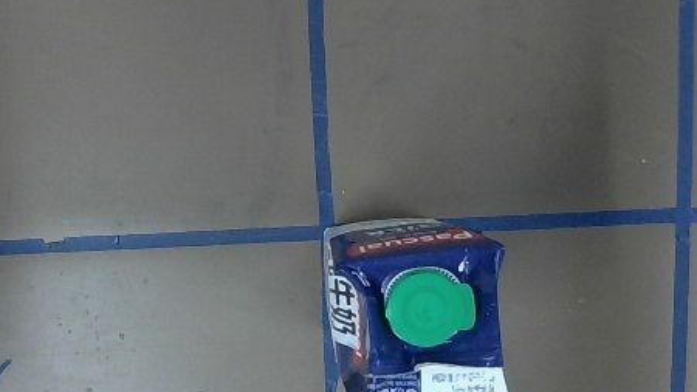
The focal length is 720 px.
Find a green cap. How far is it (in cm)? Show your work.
Location: (428, 307)
Edges: (386, 307), (474, 307)
Size in pixels = 474 − 386 = 88 px
Real size ≈ 3.6 cm
Depth = focal length × real size / size in pixels = 720 × 3.6 / 88 = 29.5 cm
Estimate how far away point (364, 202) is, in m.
0.48
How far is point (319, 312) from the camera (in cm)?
49.3
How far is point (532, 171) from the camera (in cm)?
47.7
